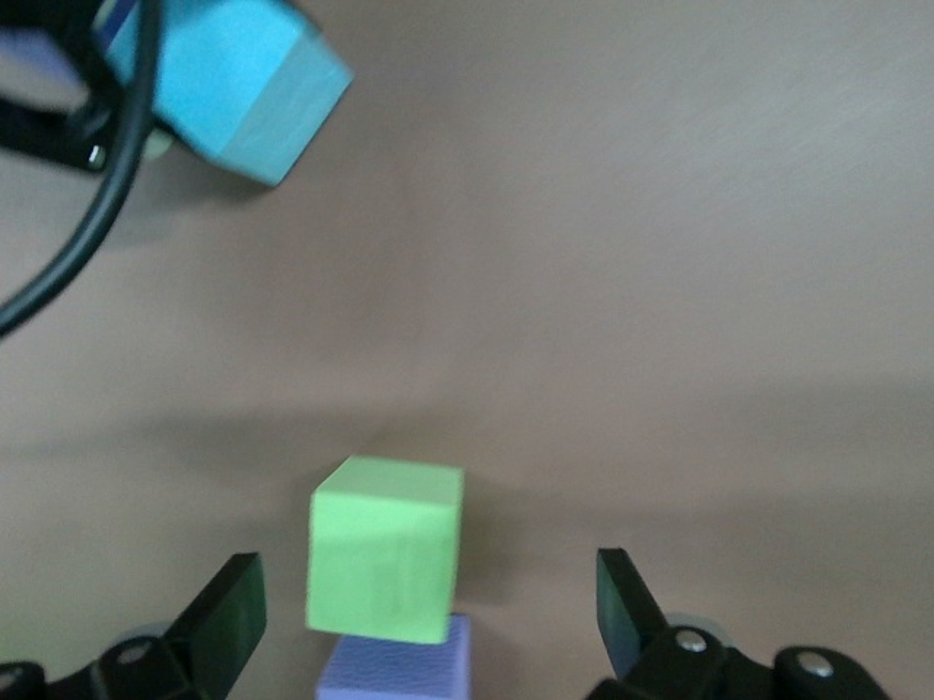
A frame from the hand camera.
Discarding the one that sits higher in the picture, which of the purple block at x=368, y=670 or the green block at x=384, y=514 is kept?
the purple block
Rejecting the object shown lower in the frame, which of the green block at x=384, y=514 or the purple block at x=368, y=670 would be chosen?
the green block
